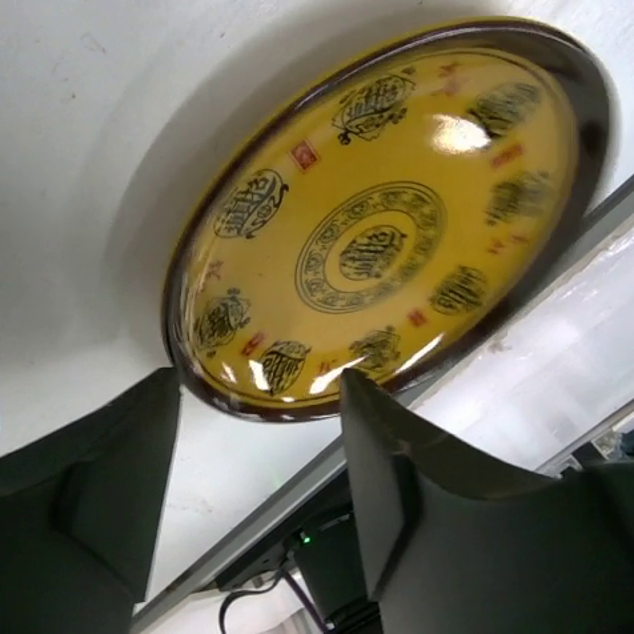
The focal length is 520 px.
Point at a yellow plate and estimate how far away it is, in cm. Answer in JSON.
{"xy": [401, 204], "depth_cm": 16.0}
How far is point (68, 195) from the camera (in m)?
0.12
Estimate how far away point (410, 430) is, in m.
0.10
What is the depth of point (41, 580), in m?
0.07
